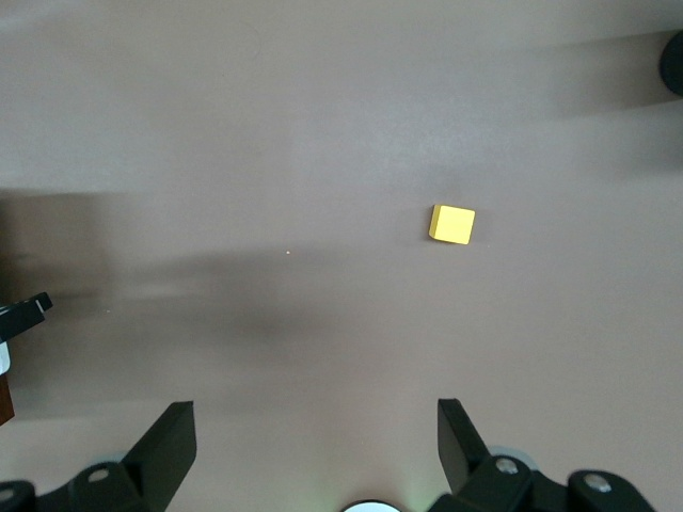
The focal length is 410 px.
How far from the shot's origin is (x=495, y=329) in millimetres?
660

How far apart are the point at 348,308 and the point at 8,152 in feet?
1.91

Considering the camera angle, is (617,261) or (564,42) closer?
(564,42)

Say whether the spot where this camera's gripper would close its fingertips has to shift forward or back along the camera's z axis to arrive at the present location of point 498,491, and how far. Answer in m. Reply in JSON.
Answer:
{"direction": "back", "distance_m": 0.068}

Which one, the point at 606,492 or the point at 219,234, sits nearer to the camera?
the point at 606,492

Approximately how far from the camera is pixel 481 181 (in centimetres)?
62.2

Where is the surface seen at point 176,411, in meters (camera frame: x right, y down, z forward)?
(-0.064, 0.059, 0.158)

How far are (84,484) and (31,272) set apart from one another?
723mm

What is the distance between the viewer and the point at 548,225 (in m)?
0.63

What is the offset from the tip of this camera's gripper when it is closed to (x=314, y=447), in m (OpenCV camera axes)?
(-0.040, 0.266, 0.542)

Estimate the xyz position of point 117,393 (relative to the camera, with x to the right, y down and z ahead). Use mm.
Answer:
(-387, 232, 700)

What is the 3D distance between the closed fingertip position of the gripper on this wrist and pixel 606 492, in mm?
100

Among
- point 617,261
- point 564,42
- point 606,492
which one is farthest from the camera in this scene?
point 617,261

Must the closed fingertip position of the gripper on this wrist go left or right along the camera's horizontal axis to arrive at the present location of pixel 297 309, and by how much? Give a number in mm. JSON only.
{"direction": "left", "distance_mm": 65}

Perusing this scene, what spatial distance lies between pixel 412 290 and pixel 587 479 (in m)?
0.56

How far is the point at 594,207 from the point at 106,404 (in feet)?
2.82

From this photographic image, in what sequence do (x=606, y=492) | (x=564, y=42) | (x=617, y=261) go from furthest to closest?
1. (x=617, y=261)
2. (x=564, y=42)
3. (x=606, y=492)

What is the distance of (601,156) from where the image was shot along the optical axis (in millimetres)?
609

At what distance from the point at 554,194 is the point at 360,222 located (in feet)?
0.97

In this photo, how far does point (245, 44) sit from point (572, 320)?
655 millimetres

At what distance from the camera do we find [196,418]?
27.71 inches

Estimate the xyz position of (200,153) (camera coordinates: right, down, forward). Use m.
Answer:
(-0.219, -0.160, 0.627)

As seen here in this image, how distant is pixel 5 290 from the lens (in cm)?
67.4

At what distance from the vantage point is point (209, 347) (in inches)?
26.80

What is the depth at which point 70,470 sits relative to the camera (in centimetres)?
73.0

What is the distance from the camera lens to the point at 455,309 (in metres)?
0.66

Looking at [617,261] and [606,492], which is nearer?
[606,492]
